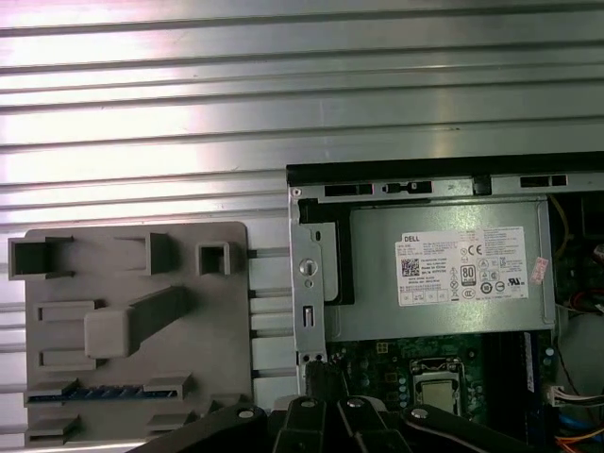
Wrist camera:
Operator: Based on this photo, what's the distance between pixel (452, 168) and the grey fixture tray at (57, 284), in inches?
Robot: 14.6 inches
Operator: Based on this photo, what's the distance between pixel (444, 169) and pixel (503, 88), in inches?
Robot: 9.7 inches
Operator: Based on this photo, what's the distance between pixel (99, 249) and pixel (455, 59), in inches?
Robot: 16.1 inches
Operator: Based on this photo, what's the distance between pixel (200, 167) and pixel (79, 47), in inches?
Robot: 6.9 inches
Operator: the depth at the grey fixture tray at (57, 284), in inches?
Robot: 14.4 inches
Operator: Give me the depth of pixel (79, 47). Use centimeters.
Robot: 37.9 centimeters
